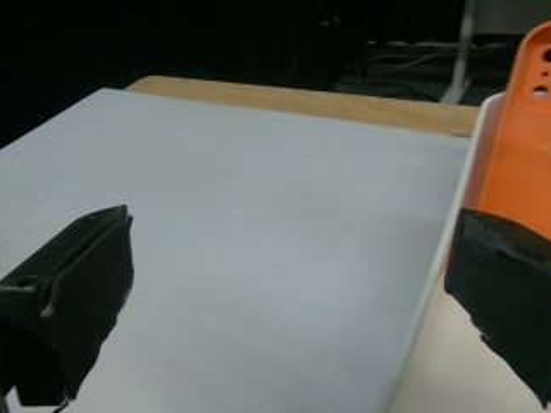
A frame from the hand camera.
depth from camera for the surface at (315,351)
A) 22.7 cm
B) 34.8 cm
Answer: A) 22.7 cm
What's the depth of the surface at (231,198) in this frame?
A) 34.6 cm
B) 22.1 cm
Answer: A) 34.6 cm
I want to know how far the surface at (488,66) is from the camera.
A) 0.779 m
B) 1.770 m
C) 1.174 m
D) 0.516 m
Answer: B) 1.770 m
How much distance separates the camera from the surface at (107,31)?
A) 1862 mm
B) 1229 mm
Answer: B) 1229 mm
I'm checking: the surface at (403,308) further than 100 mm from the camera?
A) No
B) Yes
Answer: B) Yes
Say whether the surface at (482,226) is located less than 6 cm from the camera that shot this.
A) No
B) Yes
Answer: A) No
